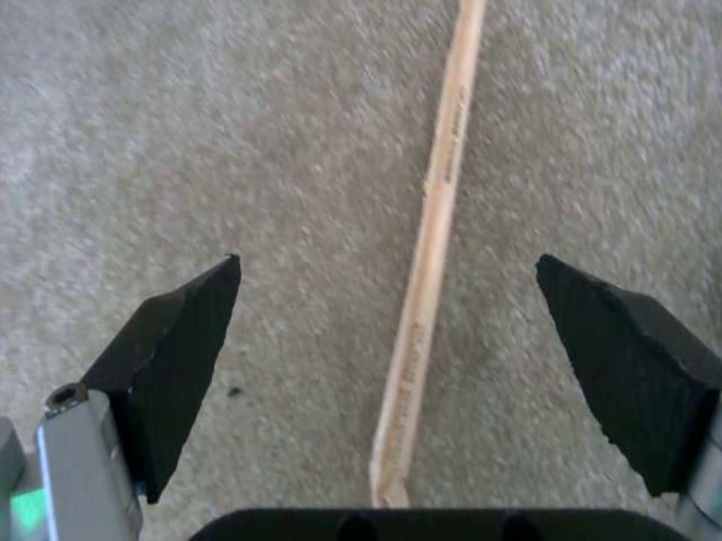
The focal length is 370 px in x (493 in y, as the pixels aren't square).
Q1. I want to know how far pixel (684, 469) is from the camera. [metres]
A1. About 0.074 m

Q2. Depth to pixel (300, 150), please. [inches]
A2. About 7.4 in

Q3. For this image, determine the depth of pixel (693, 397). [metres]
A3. About 0.070 m

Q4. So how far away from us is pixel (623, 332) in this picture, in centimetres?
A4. About 8.7 cm

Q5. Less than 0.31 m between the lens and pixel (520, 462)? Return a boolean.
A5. True

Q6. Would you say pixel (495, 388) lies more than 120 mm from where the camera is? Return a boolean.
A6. True

